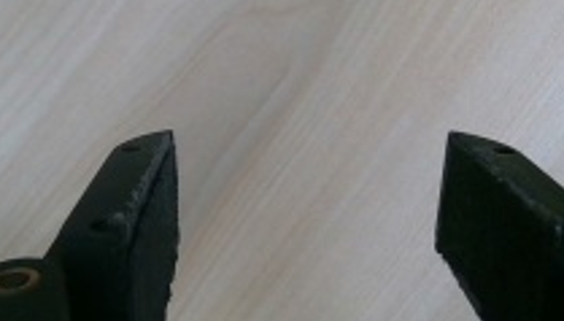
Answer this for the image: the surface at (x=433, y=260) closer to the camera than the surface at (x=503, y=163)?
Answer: No
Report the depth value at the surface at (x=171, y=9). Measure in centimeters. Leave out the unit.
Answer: 20.3
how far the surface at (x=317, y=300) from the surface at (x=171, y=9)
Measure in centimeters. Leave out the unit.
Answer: 11.5
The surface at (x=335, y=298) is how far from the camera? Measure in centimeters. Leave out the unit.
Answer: 21.2
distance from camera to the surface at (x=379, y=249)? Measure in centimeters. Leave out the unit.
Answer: 21.1
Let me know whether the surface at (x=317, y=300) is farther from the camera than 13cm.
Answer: Yes
